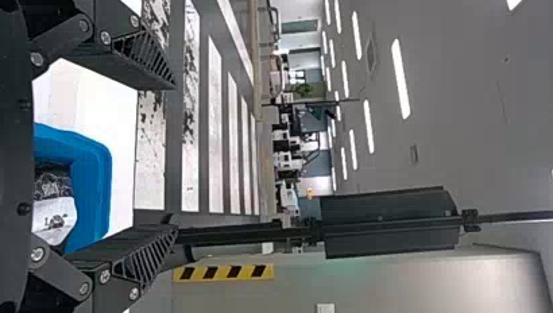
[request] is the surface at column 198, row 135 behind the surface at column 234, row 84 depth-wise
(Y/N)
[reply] N
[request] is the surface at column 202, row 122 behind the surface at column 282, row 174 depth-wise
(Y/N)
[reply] N
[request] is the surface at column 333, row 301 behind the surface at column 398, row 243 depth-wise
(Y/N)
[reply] Y
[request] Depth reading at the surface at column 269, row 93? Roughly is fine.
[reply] 679 cm
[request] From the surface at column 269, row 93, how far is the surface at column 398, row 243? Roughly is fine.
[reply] 563 cm
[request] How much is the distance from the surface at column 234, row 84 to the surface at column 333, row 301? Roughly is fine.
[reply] 360 cm
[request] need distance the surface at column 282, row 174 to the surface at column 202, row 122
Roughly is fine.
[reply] 378 cm
